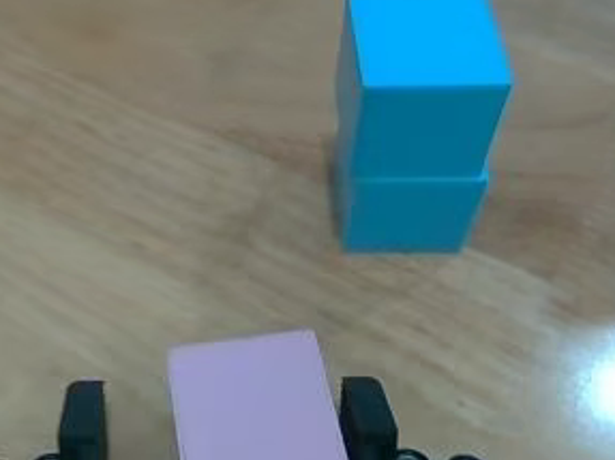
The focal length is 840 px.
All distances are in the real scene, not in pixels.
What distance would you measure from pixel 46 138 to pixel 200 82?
0.048 metres

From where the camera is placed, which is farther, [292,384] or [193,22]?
[193,22]

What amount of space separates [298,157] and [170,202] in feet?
0.124

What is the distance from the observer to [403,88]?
0.170 meters

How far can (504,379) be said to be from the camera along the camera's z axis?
20.1cm

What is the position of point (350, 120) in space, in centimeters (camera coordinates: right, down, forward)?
(0.9, -2.4, 18.9)

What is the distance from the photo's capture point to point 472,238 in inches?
8.75

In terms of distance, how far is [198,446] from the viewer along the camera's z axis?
0.505 feet

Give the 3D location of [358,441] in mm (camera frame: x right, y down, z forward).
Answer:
(9, 40, 164)

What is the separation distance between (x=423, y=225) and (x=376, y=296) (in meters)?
0.020

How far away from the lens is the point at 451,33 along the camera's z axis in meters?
0.179

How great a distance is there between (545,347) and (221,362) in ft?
0.271

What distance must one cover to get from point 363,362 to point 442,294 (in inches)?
1.09

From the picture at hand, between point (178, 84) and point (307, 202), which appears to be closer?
point (307, 202)

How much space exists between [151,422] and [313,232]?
0.212 feet

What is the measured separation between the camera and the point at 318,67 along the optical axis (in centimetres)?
25.2

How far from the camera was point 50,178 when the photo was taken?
0.221 m

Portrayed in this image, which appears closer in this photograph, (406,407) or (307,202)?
(406,407)

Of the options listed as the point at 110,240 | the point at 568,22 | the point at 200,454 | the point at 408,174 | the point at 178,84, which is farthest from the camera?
the point at 568,22

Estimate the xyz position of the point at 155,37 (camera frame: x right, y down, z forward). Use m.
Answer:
(-0.047, -0.060, 0.254)

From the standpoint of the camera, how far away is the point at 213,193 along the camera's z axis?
0.223m

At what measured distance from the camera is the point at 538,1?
276 mm

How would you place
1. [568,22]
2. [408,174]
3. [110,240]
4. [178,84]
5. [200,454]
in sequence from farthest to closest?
1. [568,22]
2. [178,84]
3. [110,240]
4. [408,174]
5. [200,454]
